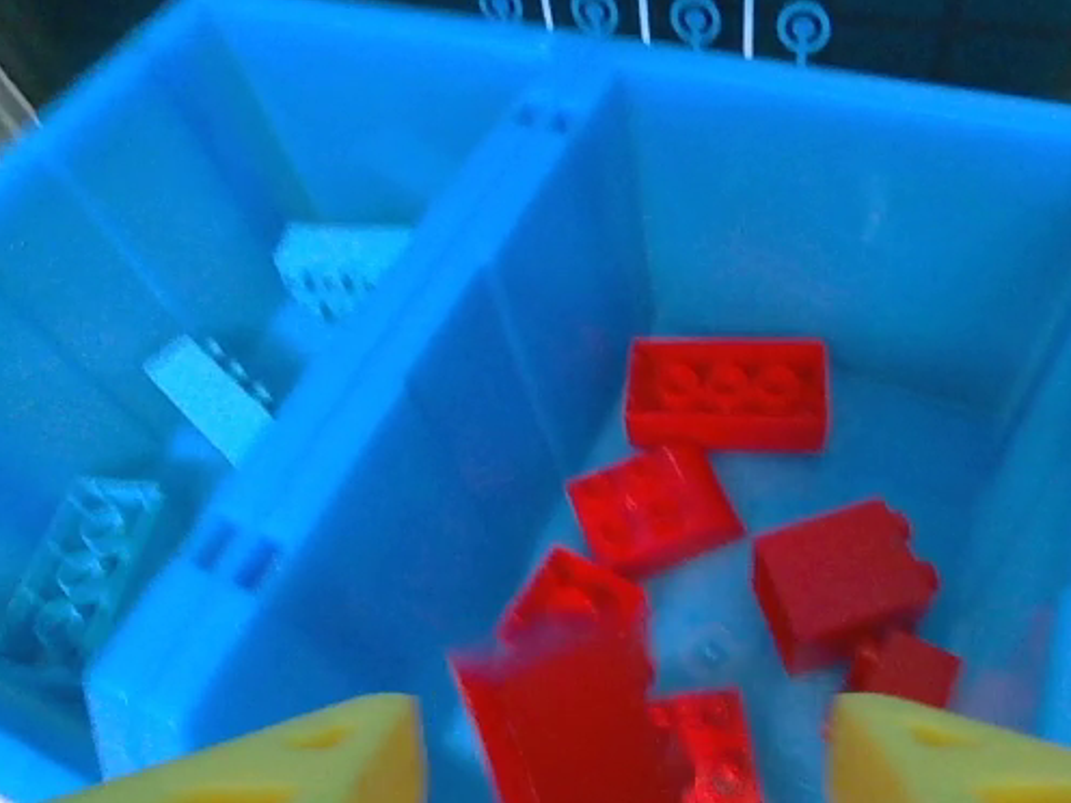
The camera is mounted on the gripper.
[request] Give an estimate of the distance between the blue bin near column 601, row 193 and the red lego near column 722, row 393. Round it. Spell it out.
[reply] three inches
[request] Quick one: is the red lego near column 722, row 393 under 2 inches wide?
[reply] yes
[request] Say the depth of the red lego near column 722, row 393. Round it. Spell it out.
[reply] eleven inches
